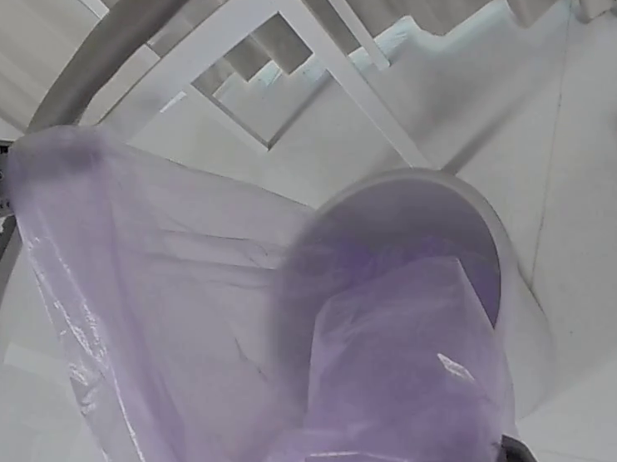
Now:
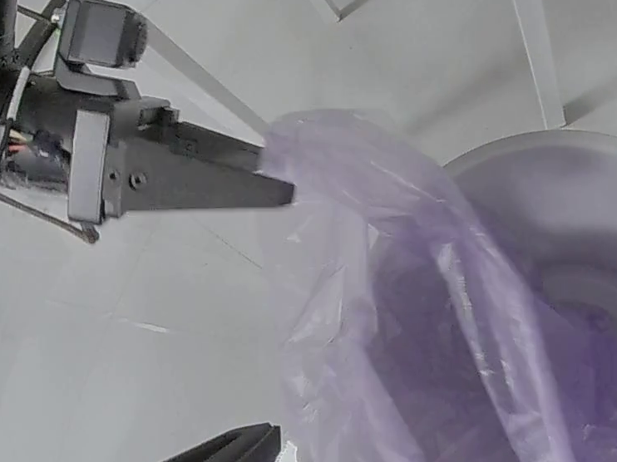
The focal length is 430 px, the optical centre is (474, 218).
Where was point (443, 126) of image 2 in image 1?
hidden
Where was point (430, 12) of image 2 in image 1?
[335, 125]
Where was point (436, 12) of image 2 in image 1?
[339, 123]
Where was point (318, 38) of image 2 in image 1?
[254, 168]
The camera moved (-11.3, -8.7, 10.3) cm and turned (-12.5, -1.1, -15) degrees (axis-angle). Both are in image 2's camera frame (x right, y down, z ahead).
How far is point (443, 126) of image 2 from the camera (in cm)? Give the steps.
Same point in image 1: hidden, so can't triangulate
Estimated depth ≈ 58.7 cm
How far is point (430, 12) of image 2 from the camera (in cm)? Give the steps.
Same point in image 1: (335, 125)
Lens distortion: too large to triangulate
Estimated depth ≈ 68.8 cm
